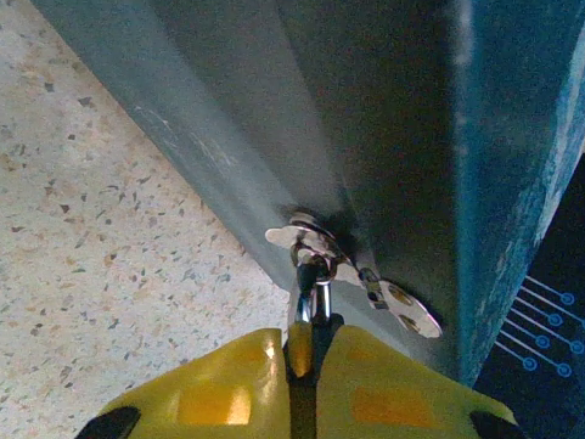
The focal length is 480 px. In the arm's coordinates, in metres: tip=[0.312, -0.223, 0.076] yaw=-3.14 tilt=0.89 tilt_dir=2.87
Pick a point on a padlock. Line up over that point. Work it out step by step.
Padlock: pixel (311, 304)
Spot straight below the gripper: (119, 211)
Gap right in the image ~ 0.005 m
Gap up in the image ~ 0.009 m, ignoring height (the point only appears below the landing spot because of the viewpoint)
Image right, in the arm's axes = (cos(yaw), sin(yaw)) = (cos(-3.14), sin(-3.14)) = (-1.000, -0.002)
Image up, in the arm's axes = (-sin(yaw), cos(yaw)) = (0.002, -1.000)
Move = gap right * image right + gap up * image up = 0.005 * (-1.000, -0.002) + 0.009 * (0.002, -1.000) = (-0.005, -0.009) m
Target = tip + move = (0.312, -0.223) + (-0.005, -0.009) = (0.307, -0.232) m
Distance to move = sqrt((-0.005)**2 + (-0.009)**2) = 0.010 m
Lined up before moving (within 0.02 m)? 0.010 < 0.02, so yes
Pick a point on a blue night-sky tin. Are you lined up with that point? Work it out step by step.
Blue night-sky tin: pixel (393, 73)
Spot straight below the gripper: (119, 211)
Gap right in the image ~ -0.002 m
Gap up in the image ~ 0.065 m
Image right, in the arm's axes = (cos(yaw), sin(yaw)) = (cos(-3.14), sin(-3.14)) = (-1.000, -0.002)
Image up, in the arm's axes = (-sin(yaw), cos(yaw)) = (0.002, -1.000)
Move = gap right * image right + gap up * image up = -0.002 * (-1.000, -0.002) + 0.065 * (0.002, -1.000) = (0.002, -0.065) m
Target = tip + move = (0.312, -0.223) + (0.002, -0.065) = (0.314, -0.288) m
Distance to move = sqrt(0.002**2 + (-0.065)**2) = 0.065 m
Lined up (within 0.02 m)? 0.065 >= 0.02, so no
